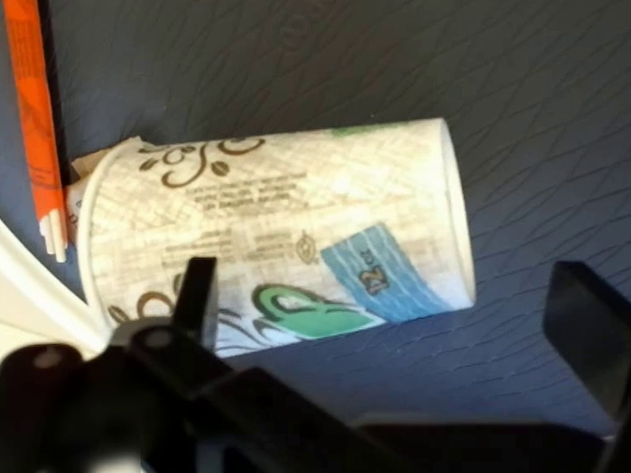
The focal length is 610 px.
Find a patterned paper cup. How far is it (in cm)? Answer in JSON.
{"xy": [322, 210], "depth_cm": 17.6}
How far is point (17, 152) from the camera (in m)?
0.29
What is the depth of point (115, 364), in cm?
11.4
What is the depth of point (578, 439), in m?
0.09
